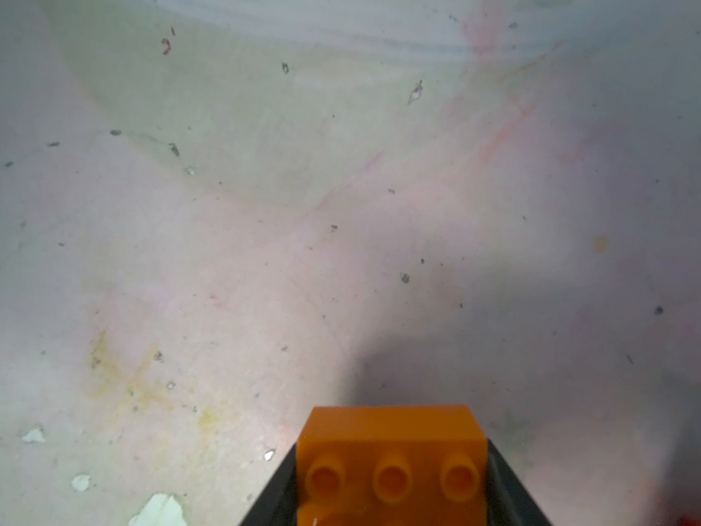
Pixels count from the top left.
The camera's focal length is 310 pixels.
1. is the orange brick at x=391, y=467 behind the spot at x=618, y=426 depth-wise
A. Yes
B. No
B
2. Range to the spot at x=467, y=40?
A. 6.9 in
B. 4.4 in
B
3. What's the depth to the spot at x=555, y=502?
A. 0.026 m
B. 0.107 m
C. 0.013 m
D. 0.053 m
B
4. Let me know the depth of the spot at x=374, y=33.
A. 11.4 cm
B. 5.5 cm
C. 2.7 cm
A
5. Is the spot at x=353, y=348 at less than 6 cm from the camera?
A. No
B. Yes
A
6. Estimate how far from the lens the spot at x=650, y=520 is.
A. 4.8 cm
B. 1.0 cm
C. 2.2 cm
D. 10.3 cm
D
